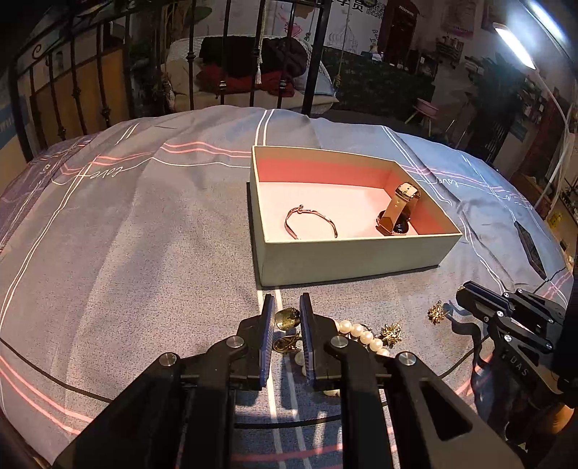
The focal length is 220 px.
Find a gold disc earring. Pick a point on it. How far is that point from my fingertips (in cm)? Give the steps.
Where the fingertips would meet: at (288, 301), depth: about 13.1 cm
Gold disc earring: at (287, 319), depth: about 12.7 cm
Ahead = object depth - fingertip depth = 12.7 - 13.1 = -0.4 cm
Right of the fingertips: about 0.0 cm
Down from the fingertips: about 1.0 cm
Distance = sqrt(ahead^2 + right^2 + down^2) = sqrt((-0.4)^2 + 0.0^2 + 1.0^2) = 1.1 cm
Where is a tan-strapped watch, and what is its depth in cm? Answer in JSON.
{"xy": [395, 213], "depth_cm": 21.3}
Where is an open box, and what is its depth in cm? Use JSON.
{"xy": [346, 259], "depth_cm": 16.0}
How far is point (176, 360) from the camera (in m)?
0.066
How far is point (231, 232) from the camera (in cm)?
19.9
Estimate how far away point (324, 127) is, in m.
0.410
